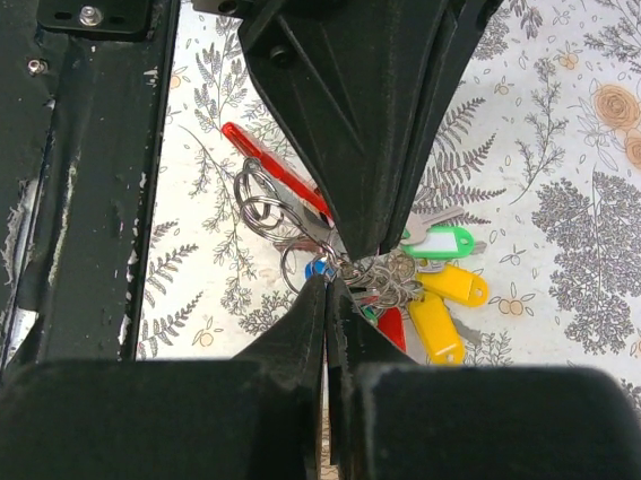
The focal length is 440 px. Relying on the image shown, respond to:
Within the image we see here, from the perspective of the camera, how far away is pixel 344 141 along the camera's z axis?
0.14 meters

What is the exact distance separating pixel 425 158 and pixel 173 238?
0.18m

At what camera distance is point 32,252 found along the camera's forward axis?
0.26 m

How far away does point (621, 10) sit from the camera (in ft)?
1.18

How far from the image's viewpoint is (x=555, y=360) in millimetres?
272

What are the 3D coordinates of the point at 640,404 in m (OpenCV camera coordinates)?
(0.199, 0.103, 0.270)

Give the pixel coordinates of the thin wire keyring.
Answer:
(259, 203)

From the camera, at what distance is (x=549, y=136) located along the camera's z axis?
0.32 metres

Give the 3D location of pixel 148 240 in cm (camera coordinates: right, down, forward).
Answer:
(-10.3, 0.0, 26.7)

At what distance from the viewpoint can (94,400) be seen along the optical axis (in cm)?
3.3

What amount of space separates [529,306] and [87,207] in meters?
0.28

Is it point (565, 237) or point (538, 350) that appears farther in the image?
point (565, 237)

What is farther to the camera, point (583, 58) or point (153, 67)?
point (583, 58)

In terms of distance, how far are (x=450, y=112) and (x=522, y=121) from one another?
0.06 m

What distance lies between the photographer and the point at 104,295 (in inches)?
10.04

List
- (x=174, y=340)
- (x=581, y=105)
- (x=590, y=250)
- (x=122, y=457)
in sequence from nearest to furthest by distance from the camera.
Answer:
(x=122, y=457)
(x=174, y=340)
(x=590, y=250)
(x=581, y=105)

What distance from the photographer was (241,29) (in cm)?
14.3

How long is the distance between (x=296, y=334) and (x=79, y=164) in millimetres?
241
